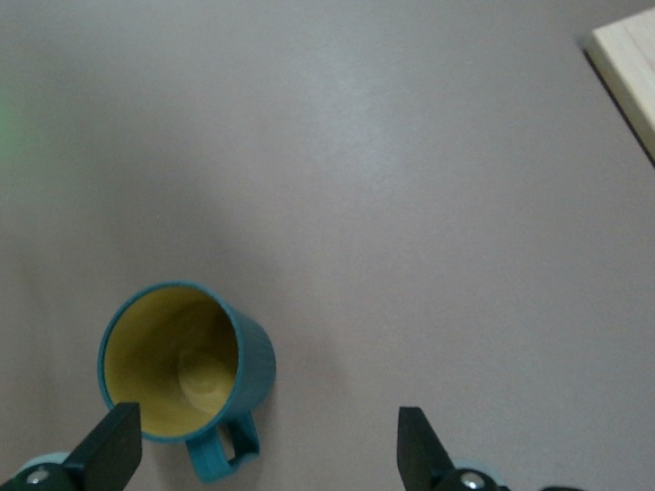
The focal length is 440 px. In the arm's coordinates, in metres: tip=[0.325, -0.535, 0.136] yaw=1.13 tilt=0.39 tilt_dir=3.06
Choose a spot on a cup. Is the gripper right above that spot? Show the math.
Cup: pixel (179, 353)
Going straight down, the gripper lands at: (315, 410)
Gap right in the picture ~ -0.099 m
Gap up in the picture ~ 0.042 m
Picture right, in the arm's axes = (cos(yaw), sin(yaw)) = (cos(1.13), sin(1.13)) = (0.427, 0.904)
Picture up, in the arm's axes = (-sin(yaw), cos(yaw)) = (-0.904, 0.427)
Move = gap right * picture right + gap up * picture up = -0.099 * (0.427, 0.904) + 0.042 * (-0.904, 0.427) = (-0.080, -0.072) m
New position = tip + move = (0.325, -0.535) + (-0.080, -0.072) = (0.245, -0.607) m
Length of the move = sqrt((-0.080)**2 + (-0.072)**2) = 0.108 m
Lined up (within 0.02 m)? 0.108 >= 0.02, so no
